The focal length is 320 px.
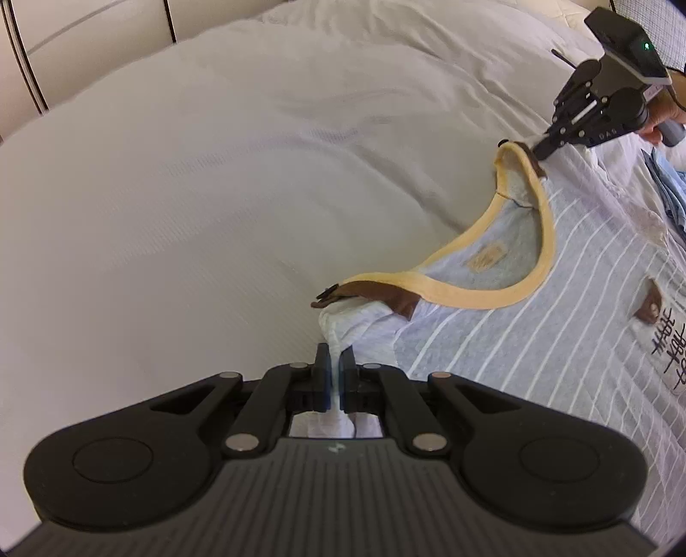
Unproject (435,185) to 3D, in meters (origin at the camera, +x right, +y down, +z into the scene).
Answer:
(0.091, -0.083, 0.284)

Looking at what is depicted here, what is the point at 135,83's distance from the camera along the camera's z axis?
0.441 meters

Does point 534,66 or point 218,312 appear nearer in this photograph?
point 218,312

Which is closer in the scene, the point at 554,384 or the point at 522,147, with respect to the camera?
the point at 554,384

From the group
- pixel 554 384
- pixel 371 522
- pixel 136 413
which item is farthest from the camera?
pixel 554 384

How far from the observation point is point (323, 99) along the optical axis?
36.9 cm

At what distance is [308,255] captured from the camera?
236 millimetres

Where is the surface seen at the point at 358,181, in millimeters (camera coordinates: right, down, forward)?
(18, -85, 285)

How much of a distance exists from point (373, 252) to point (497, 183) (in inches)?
5.91

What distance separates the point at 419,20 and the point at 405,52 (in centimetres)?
14.8

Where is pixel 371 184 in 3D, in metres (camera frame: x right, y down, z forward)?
(0.030, -0.081, 0.283)

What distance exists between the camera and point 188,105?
0.371 metres

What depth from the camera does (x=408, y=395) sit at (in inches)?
3.10

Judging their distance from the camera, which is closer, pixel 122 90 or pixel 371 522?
pixel 371 522

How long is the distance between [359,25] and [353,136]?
434 mm

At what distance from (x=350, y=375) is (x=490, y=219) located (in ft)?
0.659

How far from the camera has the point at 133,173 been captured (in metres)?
0.291

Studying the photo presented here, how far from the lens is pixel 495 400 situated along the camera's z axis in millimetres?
72

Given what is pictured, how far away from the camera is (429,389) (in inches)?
3.40

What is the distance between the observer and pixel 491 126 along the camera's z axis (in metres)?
0.345

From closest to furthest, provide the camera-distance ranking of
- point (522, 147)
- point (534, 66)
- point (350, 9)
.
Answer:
point (522, 147), point (534, 66), point (350, 9)

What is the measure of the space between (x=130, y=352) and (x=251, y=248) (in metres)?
0.124

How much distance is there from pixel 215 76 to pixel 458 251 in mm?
477
